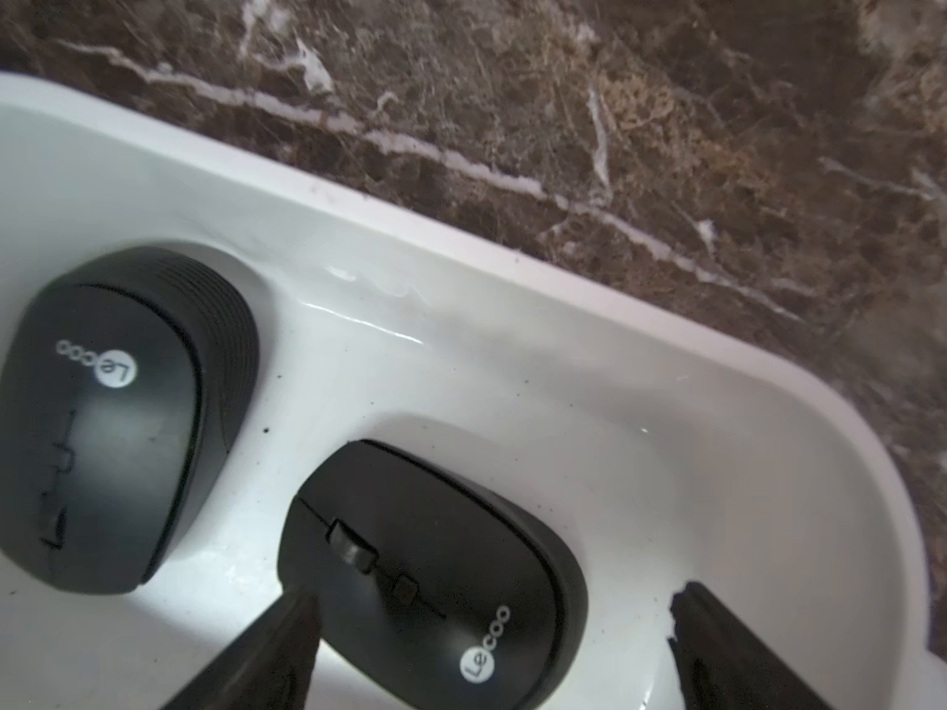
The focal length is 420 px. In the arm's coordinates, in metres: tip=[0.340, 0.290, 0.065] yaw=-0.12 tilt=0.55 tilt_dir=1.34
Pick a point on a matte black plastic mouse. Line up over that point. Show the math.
Matte black plastic mouse: pixel (447, 582)
Where the gripper would land: (487, 572)
Error right in the picture ≈ -0.011 m
Error up in the picture ≈ -0.002 m
Picture right, in the arm's axes = (cos(yaw), sin(yaw)) = (cos(-0.12), sin(-0.12)) = (0.993, -0.120)
Picture up, in the arm's axes = (-sin(yaw), cos(yaw)) = (0.120, 0.993)
Move = error right × picture right + error up × picture up = -0.011 × (0.993, -0.120) + (-0.002) × (0.120, 0.993) = (-0.011, -0.001) m
Goal = tip + move = (0.340, 0.290) + (-0.011, -0.001) = (0.329, 0.289) m
Length of the move = √((-0.011)² + (-0.001)²) = 0.011 m
Lined up before moving (within 0.02 m)? 0.011 < 0.02, so yes
